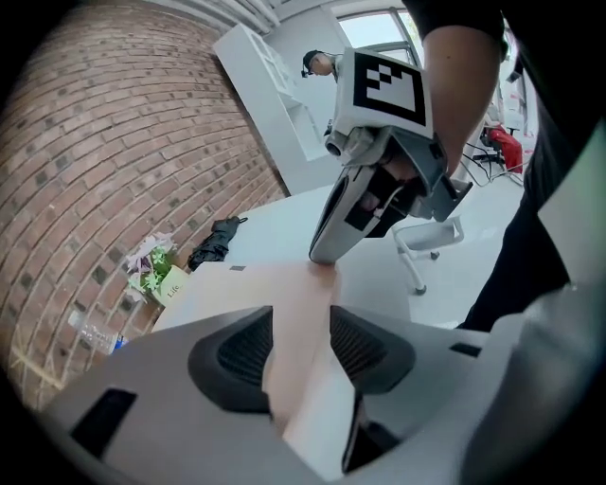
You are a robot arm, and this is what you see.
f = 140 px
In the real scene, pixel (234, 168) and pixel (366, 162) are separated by 839 mm, point to point.
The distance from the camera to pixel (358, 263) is 233 mm.
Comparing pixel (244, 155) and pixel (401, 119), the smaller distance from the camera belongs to pixel (401, 119).
